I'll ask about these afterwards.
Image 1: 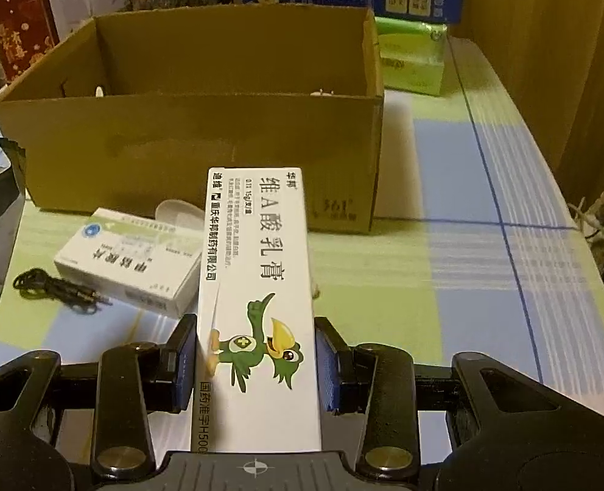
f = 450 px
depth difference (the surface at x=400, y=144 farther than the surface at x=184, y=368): 38.1 centimetres
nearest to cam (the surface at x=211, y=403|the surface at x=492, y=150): The surface at x=211, y=403
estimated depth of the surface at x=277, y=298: 12.7 centimetres
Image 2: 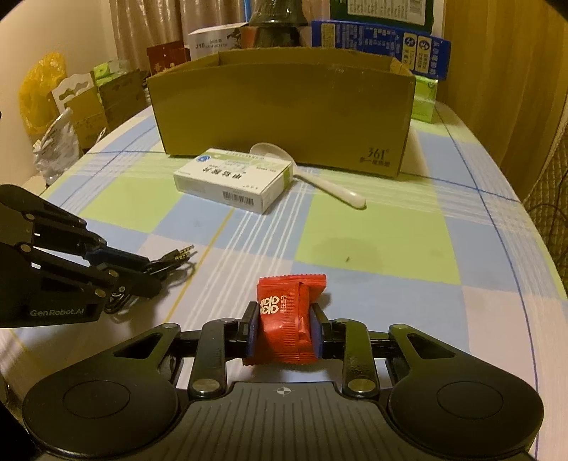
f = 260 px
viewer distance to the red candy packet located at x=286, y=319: 11.6 centimetres
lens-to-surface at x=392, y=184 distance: 29.2 centimetres
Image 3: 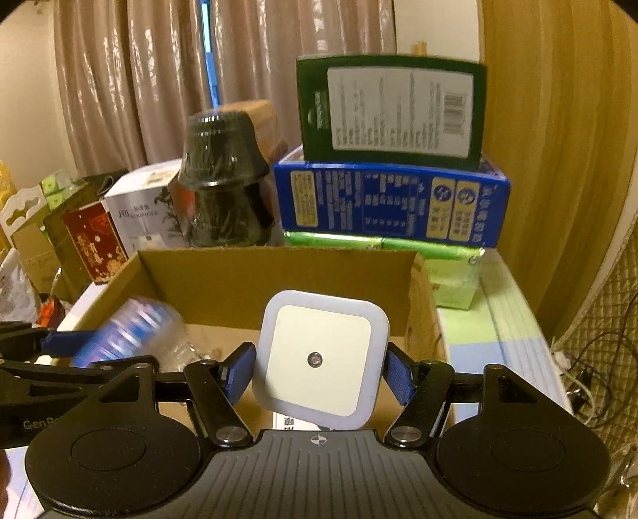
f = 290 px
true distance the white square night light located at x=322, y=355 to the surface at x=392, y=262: 19.4 centimetres
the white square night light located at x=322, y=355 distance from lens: 11.3 centimetres
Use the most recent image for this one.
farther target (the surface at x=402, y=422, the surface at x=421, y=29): The surface at x=421, y=29
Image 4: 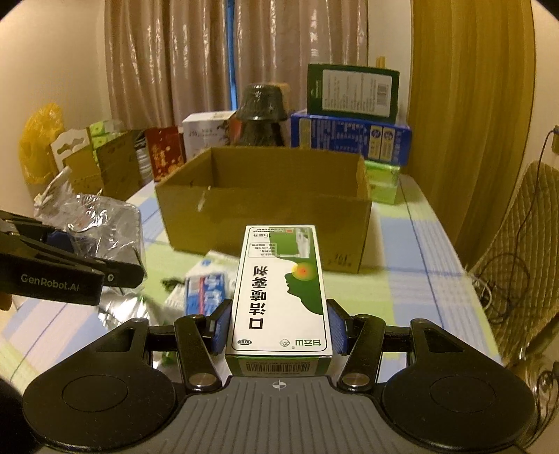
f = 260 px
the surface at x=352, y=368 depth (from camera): 6.1 centimetres
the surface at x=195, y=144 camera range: 63.3 centimetres
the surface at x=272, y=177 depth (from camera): 56.0 centimetres
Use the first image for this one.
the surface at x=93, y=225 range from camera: 36.1 centimetres
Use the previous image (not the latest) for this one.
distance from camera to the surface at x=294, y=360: 11.4 centimetres
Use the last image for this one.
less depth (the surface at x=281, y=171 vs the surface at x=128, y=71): The surface at x=281, y=171
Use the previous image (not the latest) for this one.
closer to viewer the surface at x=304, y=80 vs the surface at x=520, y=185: The surface at x=304, y=80
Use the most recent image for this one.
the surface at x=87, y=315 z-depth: 31.8 centimetres
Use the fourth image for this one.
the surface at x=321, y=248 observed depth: 39.0 centimetres
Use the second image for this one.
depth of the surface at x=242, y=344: 8.7 centimetres
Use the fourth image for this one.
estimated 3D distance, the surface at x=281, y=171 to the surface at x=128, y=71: 167.6 centimetres
